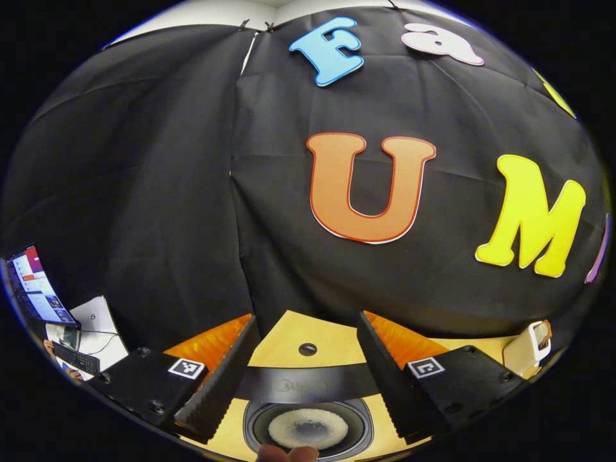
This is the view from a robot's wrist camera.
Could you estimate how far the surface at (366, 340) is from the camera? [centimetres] 11.8 centimetres.
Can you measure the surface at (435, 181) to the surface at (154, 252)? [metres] 0.817 metres.
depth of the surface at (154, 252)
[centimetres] 52.5 centimetres.
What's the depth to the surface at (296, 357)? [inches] 18.0 inches.
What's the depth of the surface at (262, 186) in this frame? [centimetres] 59.1 centimetres.
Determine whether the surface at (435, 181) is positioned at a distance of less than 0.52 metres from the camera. Yes.
